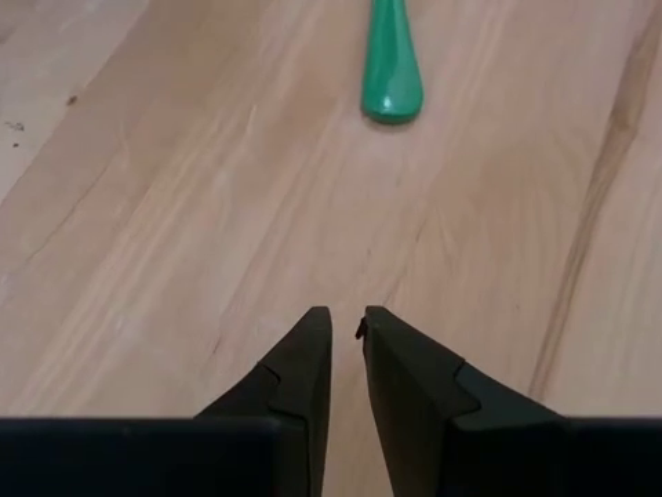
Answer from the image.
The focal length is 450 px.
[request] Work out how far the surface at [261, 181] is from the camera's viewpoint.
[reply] Roughly 6.3 inches.
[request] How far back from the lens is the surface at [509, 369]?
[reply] Roughly 5.4 inches.
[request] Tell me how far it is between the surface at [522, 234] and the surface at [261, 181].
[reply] Roughly 3.6 inches.
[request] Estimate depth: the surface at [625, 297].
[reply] Roughly 5.8 inches.
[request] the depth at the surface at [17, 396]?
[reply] Roughly 5.2 inches.
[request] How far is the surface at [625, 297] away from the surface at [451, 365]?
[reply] Roughly 4.0 inches.
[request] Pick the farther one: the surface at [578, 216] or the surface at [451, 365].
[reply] The surface at [578, 216].
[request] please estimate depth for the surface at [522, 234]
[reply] Roughly 6.1 inches.
